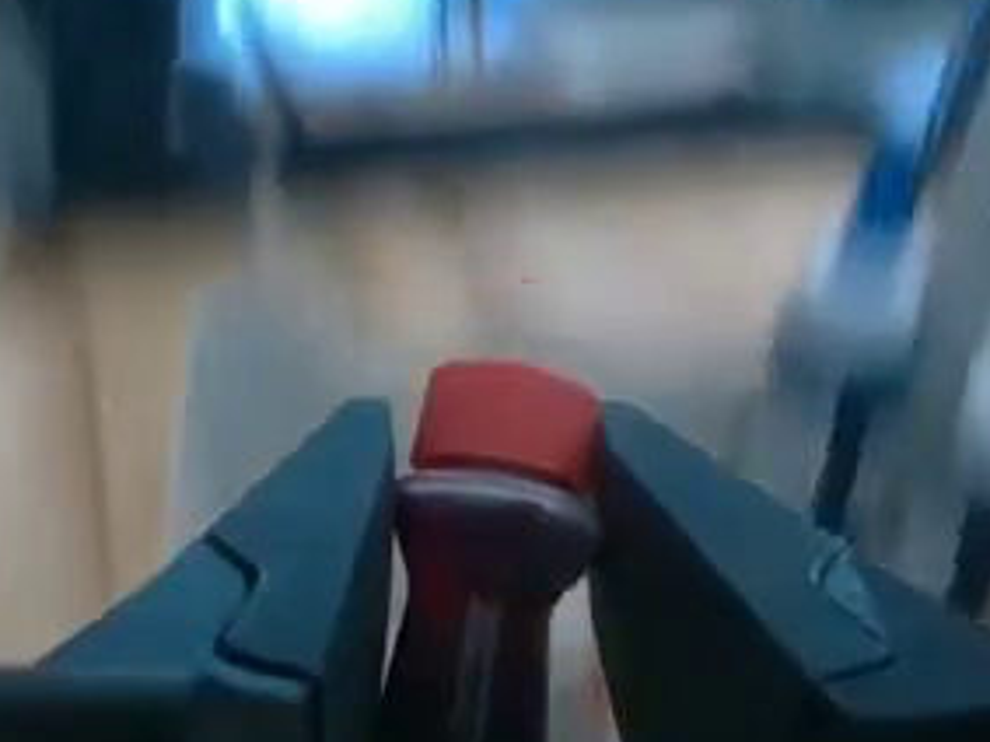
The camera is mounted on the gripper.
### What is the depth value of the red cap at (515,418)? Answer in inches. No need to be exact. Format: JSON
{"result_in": 4}

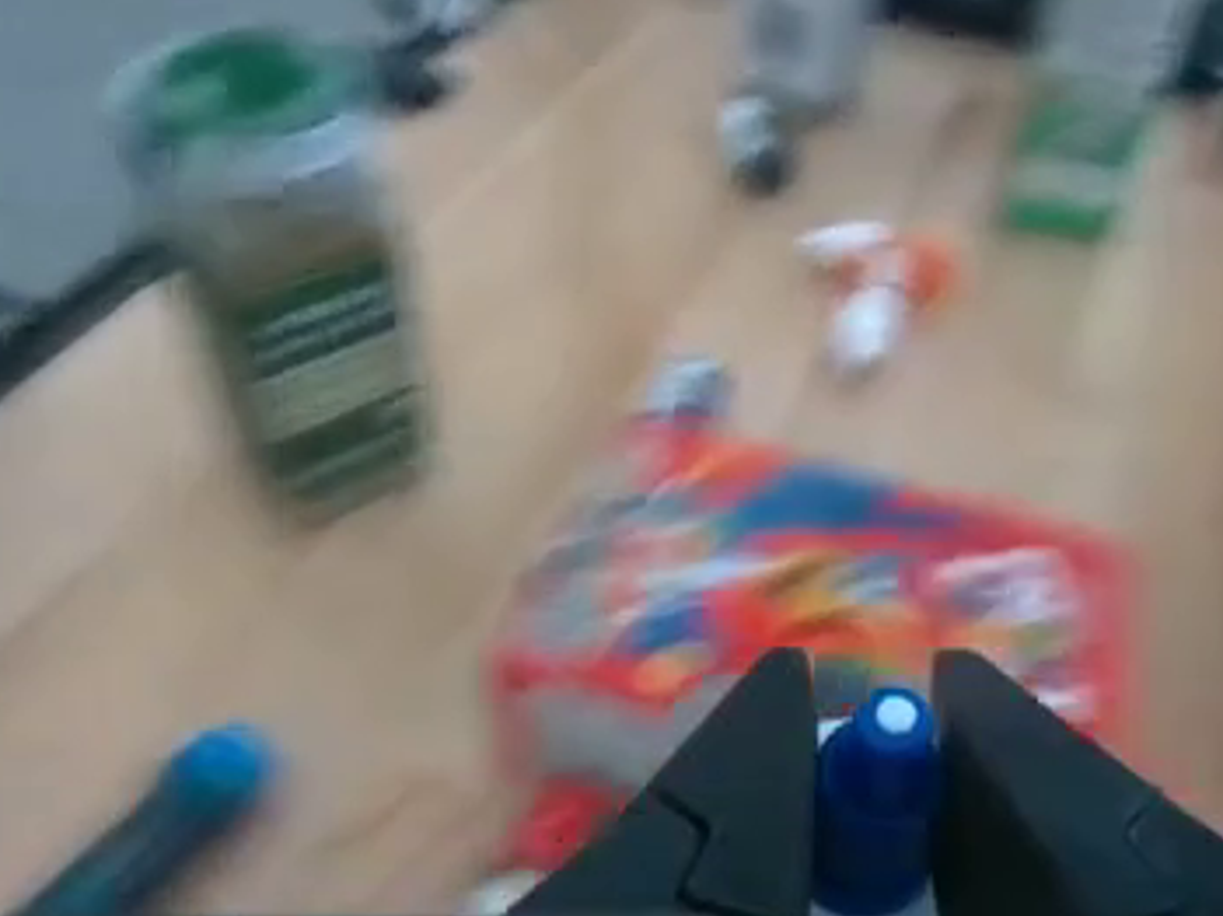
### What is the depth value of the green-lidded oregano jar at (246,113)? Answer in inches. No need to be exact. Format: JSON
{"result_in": 9}

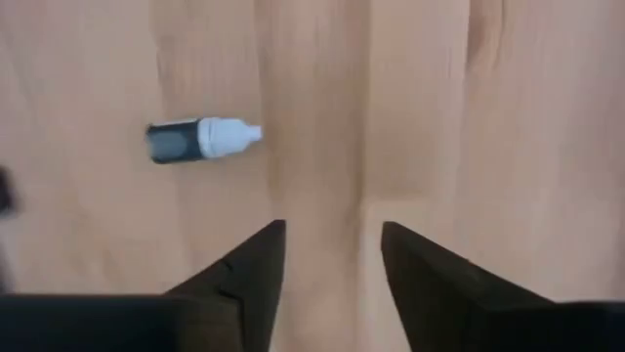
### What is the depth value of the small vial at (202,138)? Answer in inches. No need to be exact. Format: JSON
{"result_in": 5}

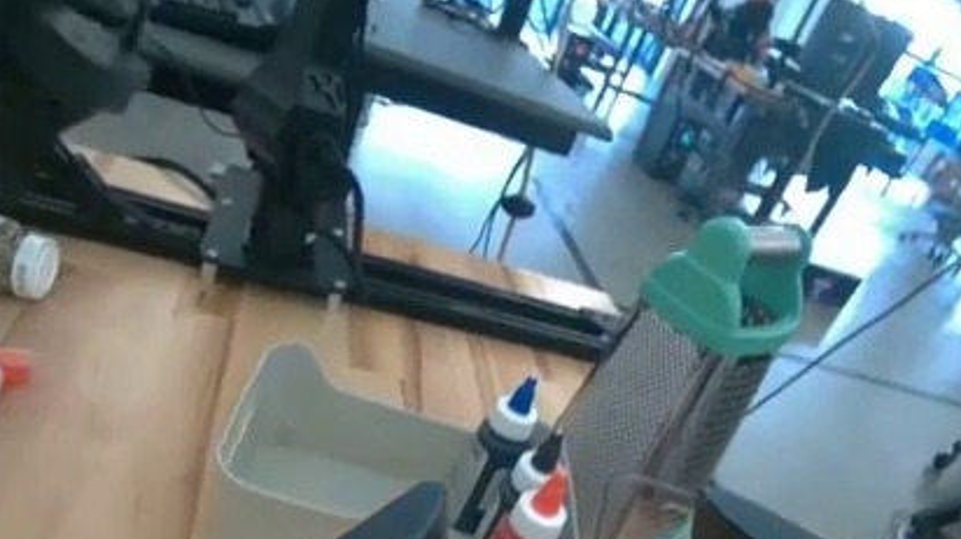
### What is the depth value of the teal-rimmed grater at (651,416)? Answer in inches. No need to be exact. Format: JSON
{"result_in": 19}

